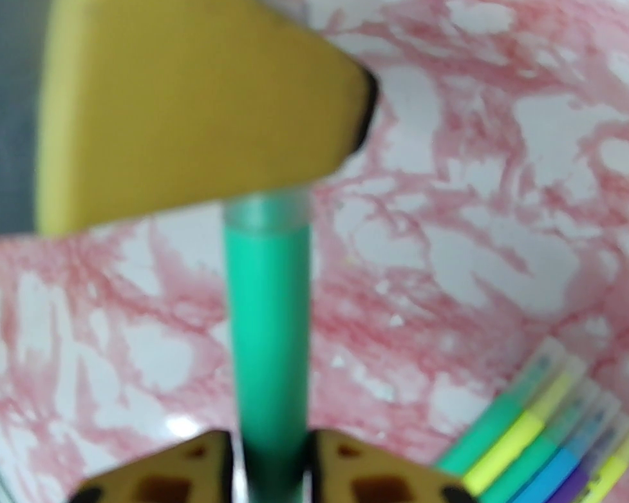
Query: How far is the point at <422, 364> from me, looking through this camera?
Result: 20.7 centimeters
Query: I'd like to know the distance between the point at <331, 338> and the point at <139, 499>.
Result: 17.1 centimeters
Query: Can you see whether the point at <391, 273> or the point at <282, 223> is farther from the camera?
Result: the point at <391, 273>
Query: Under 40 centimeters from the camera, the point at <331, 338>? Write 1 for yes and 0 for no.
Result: 1
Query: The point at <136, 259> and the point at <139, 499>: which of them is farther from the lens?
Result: the point at <136, 259>
